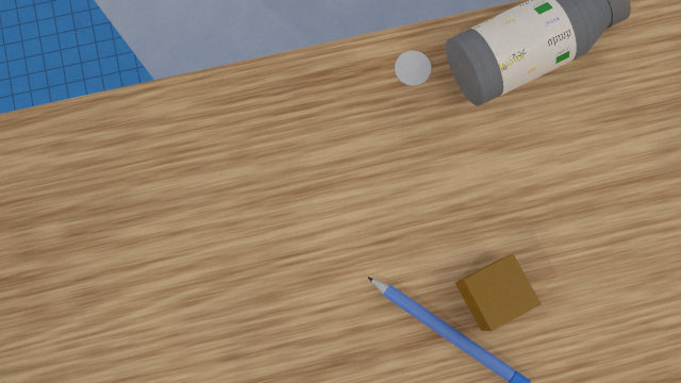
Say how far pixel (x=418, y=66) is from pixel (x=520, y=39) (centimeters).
7.3
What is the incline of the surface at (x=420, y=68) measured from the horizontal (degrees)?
0
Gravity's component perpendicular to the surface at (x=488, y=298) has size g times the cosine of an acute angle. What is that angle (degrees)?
0
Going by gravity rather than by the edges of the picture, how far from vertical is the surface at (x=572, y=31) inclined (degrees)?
60
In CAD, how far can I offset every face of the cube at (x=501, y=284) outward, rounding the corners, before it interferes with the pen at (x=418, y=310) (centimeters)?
0.9
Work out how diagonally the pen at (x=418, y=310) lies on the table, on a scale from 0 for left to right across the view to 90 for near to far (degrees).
34
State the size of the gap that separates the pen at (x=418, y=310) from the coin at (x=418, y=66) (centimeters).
13.0
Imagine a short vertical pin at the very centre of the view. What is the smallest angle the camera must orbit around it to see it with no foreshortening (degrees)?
80
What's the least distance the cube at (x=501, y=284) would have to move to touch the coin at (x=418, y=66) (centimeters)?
12.6
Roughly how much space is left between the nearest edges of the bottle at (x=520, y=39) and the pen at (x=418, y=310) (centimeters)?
12.7
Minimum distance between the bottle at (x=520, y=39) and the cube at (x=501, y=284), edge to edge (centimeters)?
9.6
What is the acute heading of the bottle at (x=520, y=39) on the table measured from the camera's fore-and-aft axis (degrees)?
62
